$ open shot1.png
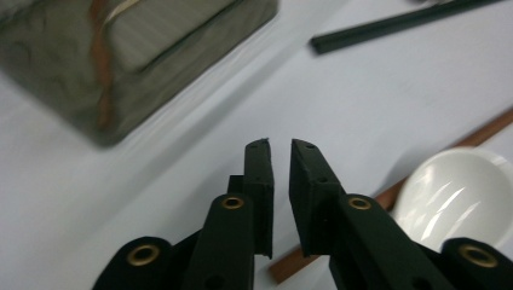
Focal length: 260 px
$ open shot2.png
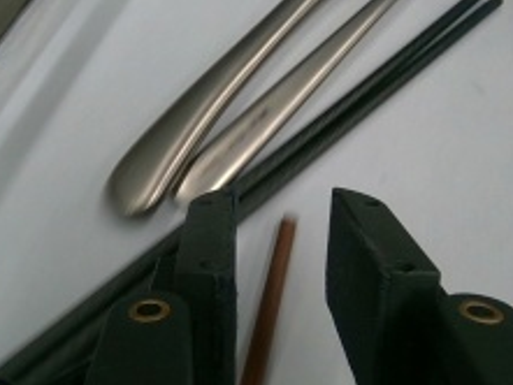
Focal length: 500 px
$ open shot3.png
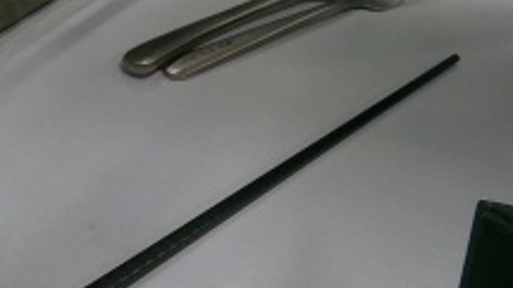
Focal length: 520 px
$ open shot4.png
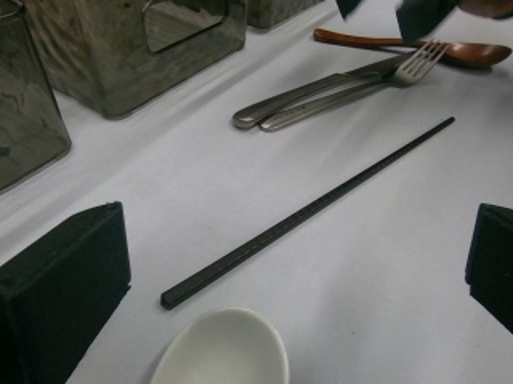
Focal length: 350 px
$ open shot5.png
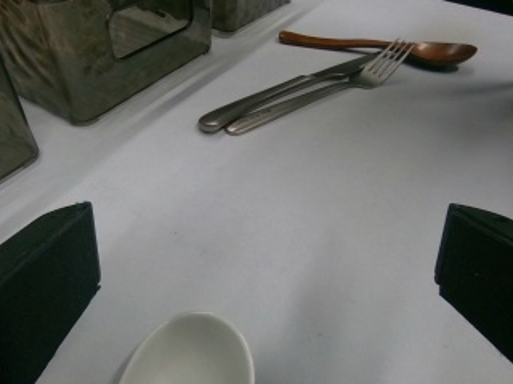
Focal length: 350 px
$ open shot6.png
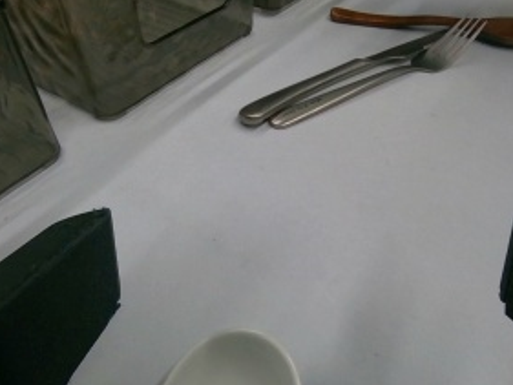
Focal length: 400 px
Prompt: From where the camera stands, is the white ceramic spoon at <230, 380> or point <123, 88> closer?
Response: the white ceramic spoon at <230, 380>

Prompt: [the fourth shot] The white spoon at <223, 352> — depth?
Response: 130 millimeters

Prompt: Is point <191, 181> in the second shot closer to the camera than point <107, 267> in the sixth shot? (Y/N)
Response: N

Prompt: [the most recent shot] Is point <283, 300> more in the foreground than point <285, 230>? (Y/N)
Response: Y

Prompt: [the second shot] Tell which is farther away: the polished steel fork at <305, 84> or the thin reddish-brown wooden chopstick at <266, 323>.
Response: the polished steel fork

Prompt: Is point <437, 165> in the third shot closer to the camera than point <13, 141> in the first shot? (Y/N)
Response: N

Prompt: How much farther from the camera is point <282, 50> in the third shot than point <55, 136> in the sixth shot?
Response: 57 millimeters

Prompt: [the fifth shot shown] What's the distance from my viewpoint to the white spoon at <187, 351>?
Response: 128 millimeters

